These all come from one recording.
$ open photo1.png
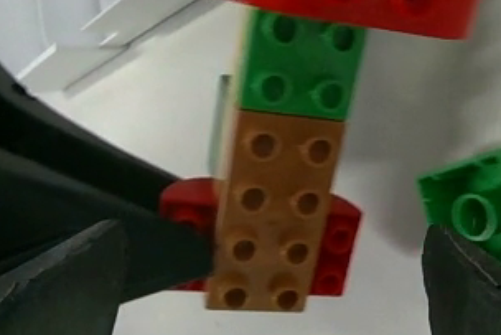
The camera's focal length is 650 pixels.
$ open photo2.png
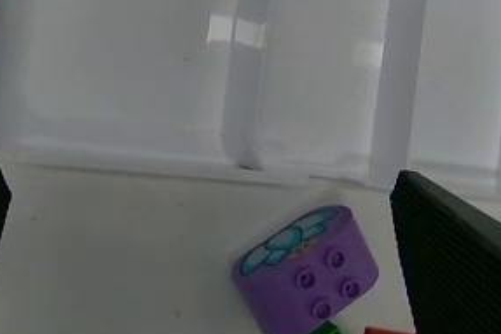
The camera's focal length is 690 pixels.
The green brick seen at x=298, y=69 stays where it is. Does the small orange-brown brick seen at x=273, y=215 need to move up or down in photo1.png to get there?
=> up
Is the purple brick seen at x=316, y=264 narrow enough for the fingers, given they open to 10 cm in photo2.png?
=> Yes.
